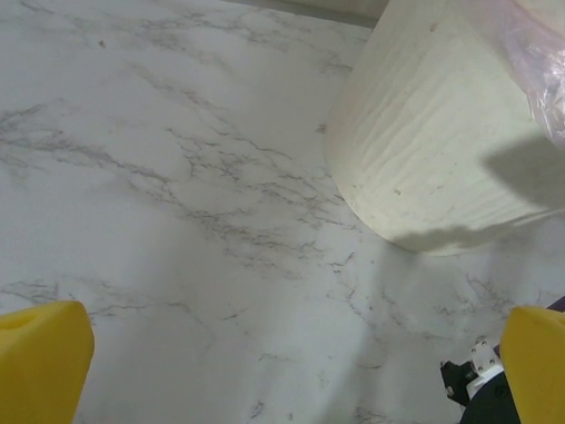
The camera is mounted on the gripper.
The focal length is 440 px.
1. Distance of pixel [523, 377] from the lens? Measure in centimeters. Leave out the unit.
8.7
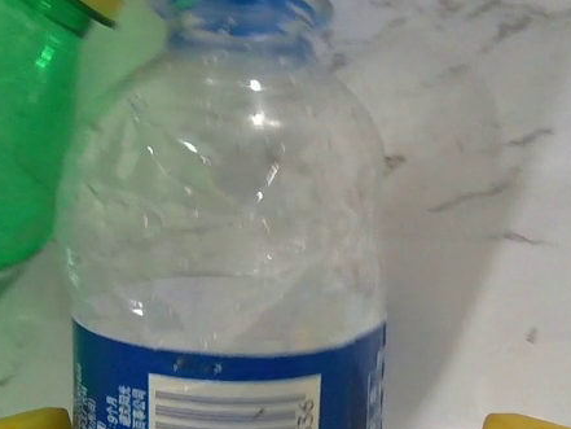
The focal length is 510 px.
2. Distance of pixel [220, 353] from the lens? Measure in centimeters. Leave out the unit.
6.9
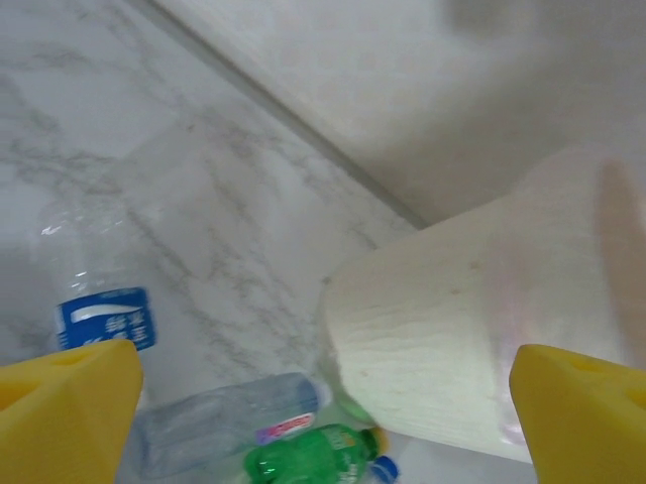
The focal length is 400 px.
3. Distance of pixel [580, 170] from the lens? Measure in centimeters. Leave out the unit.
27.4
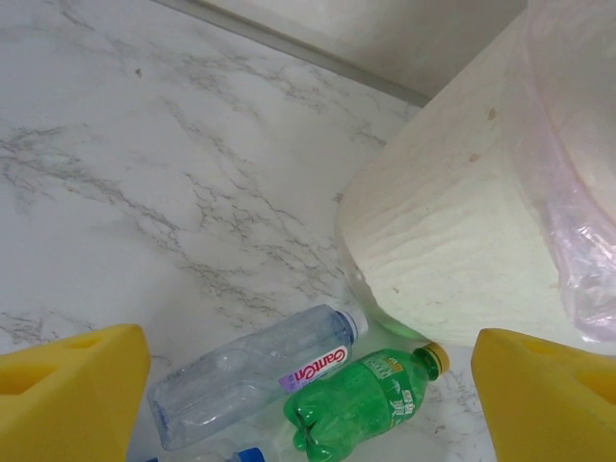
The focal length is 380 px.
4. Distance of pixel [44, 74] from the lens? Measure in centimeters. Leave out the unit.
32.5
